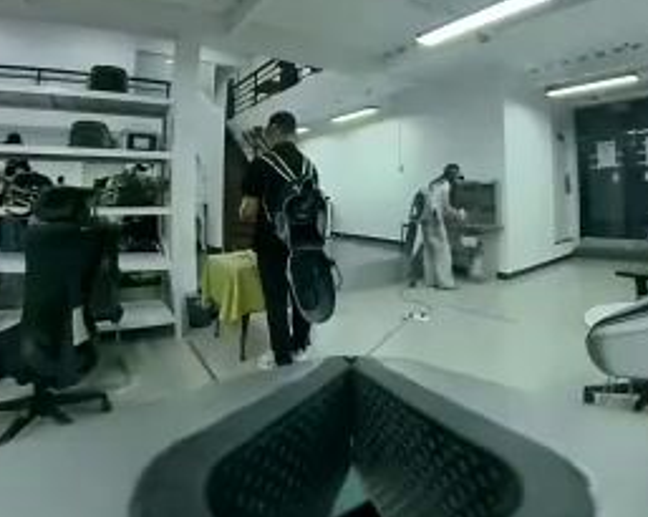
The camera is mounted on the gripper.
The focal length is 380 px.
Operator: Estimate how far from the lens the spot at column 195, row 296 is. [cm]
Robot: approximately 324.8 cm
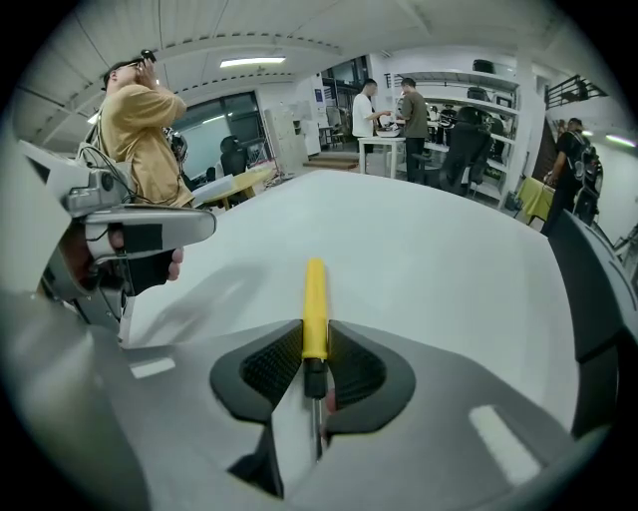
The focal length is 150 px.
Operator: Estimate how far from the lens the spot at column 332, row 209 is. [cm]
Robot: approximately 26.7 cm
